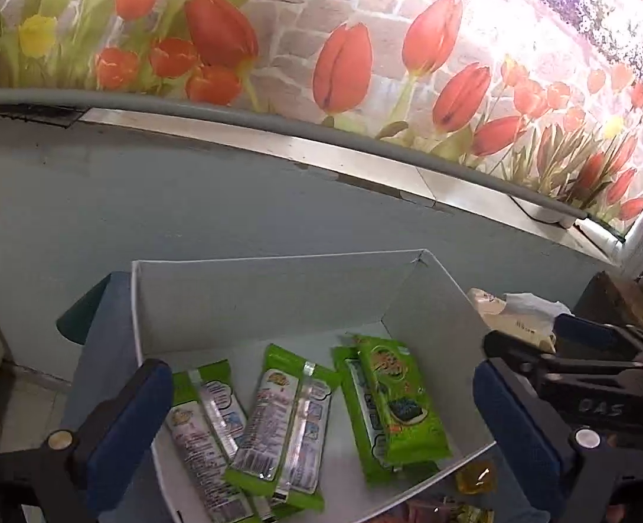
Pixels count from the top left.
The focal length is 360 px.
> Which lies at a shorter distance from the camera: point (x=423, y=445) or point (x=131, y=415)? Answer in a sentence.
Between point (x=423, y=445) and point (x=131, y=415), the one that comes first in depth is point (x=131, y=415).
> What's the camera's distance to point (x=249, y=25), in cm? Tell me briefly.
The image puts point (x=249, y=25) at a depth of 28.5 cm.
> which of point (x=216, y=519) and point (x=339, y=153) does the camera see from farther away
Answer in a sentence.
Of point (x=216, y=519) and point (x=339, y=153), the one farther from the camera is point (x=339, y=153).
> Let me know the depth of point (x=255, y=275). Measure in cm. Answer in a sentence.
Seen from the camera, point (x=255, y=275) lies at a depth of 29.3 cm.
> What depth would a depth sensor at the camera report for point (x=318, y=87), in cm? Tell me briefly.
The distance from the camera to point (x=318, y=87) is 34.2 cm.
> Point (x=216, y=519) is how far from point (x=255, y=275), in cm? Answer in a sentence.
The direct distance between point (x=255, y=275) and point (x=216, y=519) works out to 19.8 cm.
